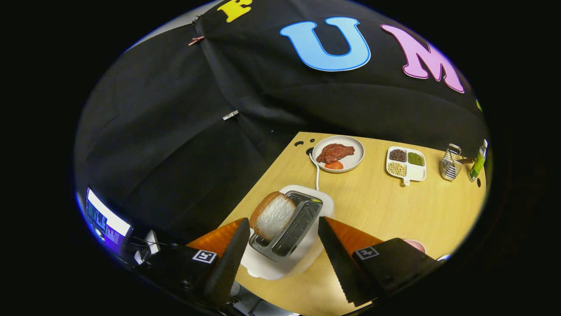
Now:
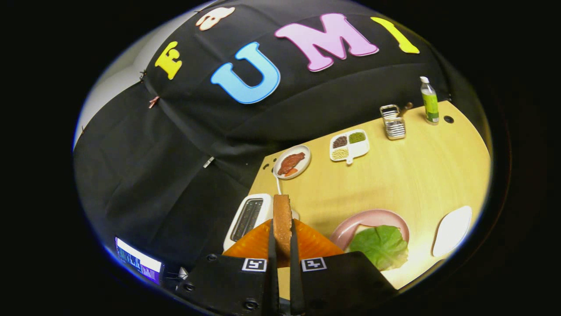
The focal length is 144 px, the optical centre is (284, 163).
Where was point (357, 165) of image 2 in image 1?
[410, 189]
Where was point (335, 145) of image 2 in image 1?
[392, 157]
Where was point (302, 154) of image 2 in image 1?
[352, 149]
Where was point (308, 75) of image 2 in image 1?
[398, 74]
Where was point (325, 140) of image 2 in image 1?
[381, 146]
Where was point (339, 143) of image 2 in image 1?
[398, 156]
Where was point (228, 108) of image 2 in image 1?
[285, 65]
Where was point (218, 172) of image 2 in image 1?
[236, 129]
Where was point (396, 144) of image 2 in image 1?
[445, 184]
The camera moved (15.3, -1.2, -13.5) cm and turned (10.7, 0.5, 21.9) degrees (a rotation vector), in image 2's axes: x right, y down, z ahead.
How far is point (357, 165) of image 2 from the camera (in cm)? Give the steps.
In image 1: (410, 189)
Lens distortion: too large to triangulate
Estimated depth ≈ 45.1 cm
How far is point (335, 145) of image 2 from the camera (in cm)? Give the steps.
In image 1: (392, 157)
Lens distortion: too large to triangulate
Estimated depth ≈ 57.3 cm
